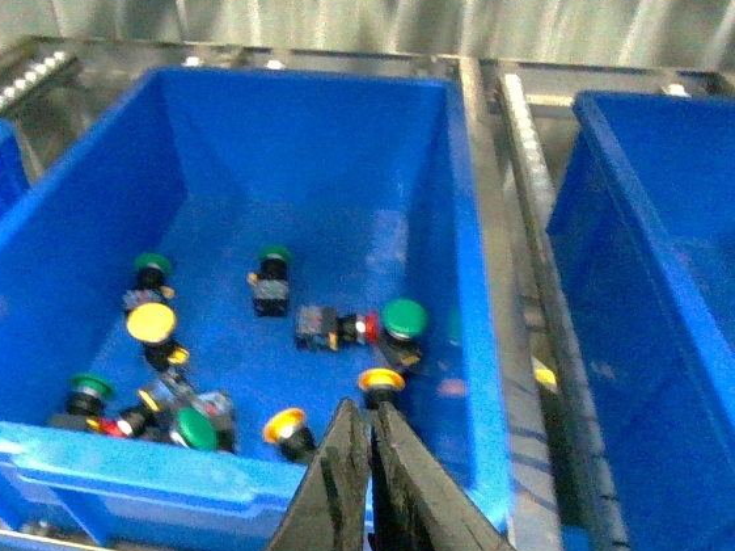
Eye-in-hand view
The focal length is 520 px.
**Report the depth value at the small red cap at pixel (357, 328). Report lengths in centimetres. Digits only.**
49.1

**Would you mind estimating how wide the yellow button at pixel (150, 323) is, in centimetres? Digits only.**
4.2

